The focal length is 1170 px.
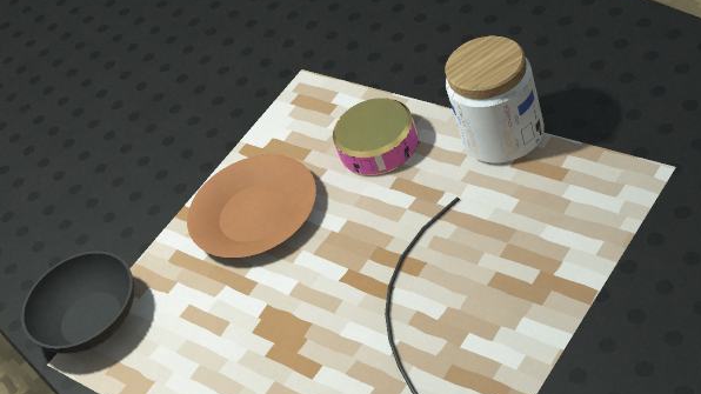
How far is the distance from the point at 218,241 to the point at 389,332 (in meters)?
0.225

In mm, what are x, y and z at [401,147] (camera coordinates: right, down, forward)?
(52, -50, 1184)

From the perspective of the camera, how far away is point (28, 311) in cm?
116.3

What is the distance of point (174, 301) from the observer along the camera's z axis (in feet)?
3.808

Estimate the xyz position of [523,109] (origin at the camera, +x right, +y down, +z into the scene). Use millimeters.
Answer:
(165, -83, 1121)

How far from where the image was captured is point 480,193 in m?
1.147

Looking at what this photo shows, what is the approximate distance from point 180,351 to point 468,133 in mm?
349

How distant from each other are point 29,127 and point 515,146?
0.622 meters

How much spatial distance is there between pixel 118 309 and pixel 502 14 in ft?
1.759

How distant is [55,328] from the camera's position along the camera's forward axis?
1170mm

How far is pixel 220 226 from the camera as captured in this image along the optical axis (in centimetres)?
120.8

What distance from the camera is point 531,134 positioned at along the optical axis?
1.146 meters

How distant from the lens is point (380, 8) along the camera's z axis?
1.387 metres

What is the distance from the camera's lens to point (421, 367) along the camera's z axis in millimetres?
1029
